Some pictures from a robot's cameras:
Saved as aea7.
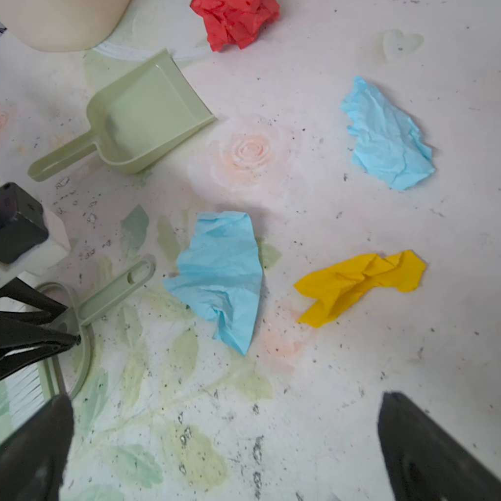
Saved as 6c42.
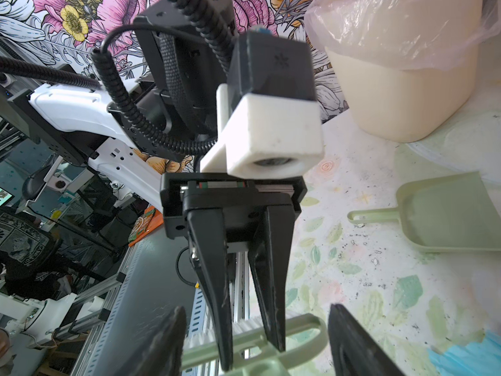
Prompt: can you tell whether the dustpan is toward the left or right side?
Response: right

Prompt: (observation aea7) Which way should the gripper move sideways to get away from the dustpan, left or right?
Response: right

